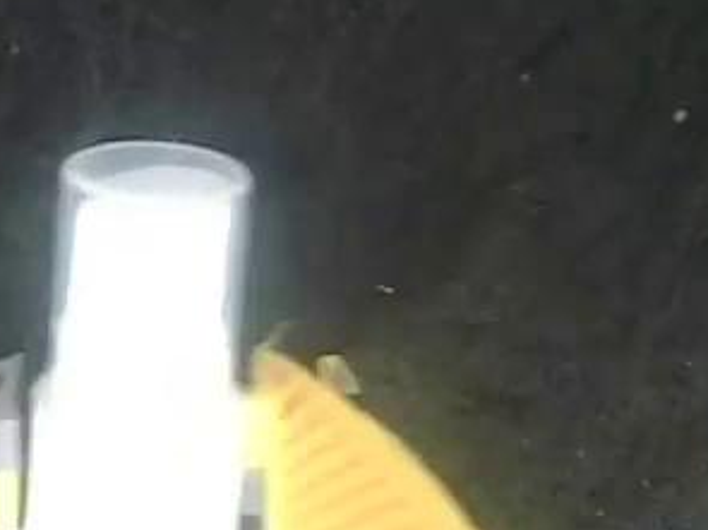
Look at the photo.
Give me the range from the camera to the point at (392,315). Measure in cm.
around 14.6 cm
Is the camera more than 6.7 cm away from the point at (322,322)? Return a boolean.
true
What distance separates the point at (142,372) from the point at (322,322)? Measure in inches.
around 1.4 in
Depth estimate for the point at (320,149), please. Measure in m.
around 0.131 m
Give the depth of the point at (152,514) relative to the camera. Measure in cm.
around 11.6 cm
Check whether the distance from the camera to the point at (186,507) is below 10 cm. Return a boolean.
false
